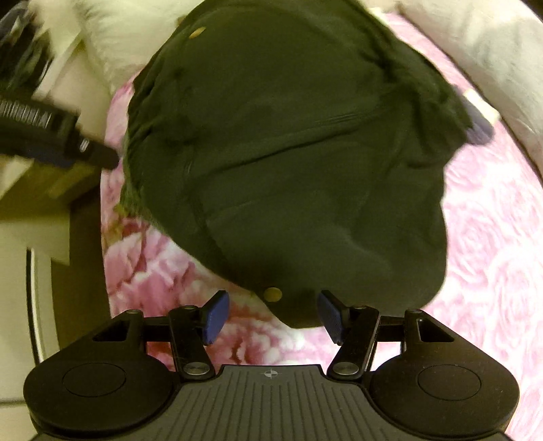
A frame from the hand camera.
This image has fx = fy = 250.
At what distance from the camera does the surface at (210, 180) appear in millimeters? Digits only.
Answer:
202
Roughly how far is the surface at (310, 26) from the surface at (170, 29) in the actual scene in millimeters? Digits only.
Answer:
388
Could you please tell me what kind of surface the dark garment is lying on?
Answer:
It is lying on a soft fabric surface that looks like bedding.
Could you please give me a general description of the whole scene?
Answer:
A dark green piece of cloth that looks like a garment is spread over patterned fabric, with a small round brass-coloured fastener visible near its lower edge. Black gripper fingers reach in from the bottom of the view, and a blurry dark object with prongs extends in from the left.
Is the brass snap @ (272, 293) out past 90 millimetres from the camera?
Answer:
yes
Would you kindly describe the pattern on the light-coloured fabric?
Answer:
The fabric has a pink and white floral pattern.
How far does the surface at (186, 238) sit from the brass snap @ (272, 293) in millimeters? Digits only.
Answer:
87
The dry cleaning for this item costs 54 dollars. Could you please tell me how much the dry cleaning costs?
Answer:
The dry cleaning costs 54 dollars.
